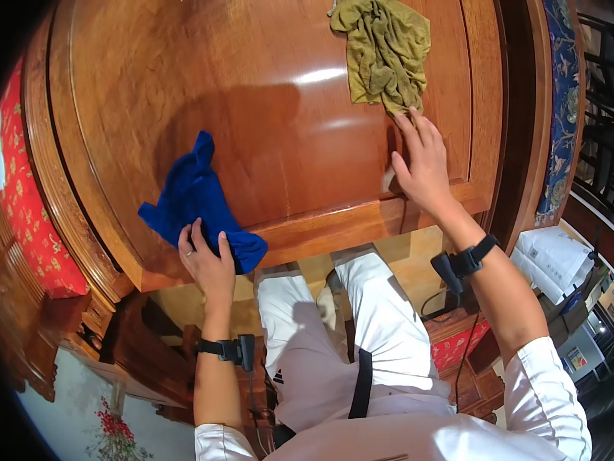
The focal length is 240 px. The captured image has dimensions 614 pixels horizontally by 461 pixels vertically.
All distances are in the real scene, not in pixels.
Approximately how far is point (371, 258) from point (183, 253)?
1.538ft

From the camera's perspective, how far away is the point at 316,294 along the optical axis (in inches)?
50.84

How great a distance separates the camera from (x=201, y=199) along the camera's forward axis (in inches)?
15.29

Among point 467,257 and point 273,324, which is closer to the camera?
point 467,257

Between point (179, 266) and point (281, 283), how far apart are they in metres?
0.306

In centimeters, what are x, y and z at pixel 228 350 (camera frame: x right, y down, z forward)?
(-13.6, 19.7, 34.2)

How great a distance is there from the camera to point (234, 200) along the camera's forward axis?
411 millimetres

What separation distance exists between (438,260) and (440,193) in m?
0.107

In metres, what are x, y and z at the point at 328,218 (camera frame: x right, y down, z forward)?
(0.041, -0.022, 0.450)

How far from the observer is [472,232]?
0.896 ft

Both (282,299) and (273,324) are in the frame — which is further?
(282,299)

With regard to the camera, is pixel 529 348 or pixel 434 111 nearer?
pixel 529 348

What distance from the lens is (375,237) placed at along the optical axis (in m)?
0.486

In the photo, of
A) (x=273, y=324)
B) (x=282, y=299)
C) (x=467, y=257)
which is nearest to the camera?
(x=467, y=257)

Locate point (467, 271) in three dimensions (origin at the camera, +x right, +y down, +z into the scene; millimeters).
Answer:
(220, 59, 269)

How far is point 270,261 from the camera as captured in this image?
516 mm

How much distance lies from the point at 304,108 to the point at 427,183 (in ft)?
0.716

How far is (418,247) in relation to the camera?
1.222 meters

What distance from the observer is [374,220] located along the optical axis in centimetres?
46.2

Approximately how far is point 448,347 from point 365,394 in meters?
1.208

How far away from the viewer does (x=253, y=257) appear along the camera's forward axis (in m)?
0.475

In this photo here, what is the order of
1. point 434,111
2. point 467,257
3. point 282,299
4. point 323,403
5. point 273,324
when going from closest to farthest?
1. point 467,257
2. point 434,111
3. point 323,403
4. point 273,324
5. point 282,299

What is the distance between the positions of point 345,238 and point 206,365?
1.183 feet
